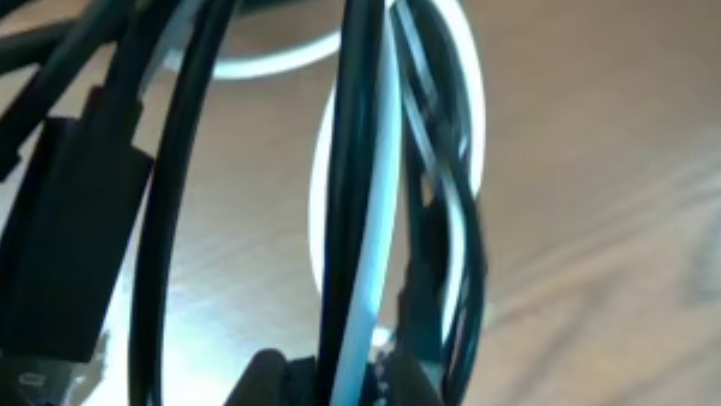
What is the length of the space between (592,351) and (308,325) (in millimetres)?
148

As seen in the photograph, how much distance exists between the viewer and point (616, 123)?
35.7 centimetres

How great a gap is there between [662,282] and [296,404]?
34.0 cm

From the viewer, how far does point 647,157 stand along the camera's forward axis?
370mm

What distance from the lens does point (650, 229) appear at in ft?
1.24

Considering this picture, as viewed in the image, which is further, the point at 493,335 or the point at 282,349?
the point at 493,335

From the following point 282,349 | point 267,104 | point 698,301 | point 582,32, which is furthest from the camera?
point 698,301

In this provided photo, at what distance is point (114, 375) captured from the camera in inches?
10.63

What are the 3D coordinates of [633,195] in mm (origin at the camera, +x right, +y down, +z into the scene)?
(127, -4, 370)

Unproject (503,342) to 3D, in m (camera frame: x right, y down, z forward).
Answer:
(0.061, 0.059, 0.348)

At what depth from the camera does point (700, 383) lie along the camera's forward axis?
1.355 feet

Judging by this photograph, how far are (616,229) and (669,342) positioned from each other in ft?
0.23

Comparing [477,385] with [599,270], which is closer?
[477,385]

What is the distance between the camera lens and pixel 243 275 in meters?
0.29

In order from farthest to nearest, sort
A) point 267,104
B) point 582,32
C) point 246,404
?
point 582,32, point 267,104, point 246,404

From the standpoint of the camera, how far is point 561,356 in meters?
0.36

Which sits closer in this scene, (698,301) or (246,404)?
(246,404)

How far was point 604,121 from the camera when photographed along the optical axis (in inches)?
13.91

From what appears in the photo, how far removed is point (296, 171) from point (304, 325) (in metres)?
0.06

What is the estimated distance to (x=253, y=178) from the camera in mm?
281

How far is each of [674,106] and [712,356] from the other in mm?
134

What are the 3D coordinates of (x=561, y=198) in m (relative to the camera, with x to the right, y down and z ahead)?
(0.088, -0.003, 0.349)

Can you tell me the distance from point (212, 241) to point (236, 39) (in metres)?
0.07
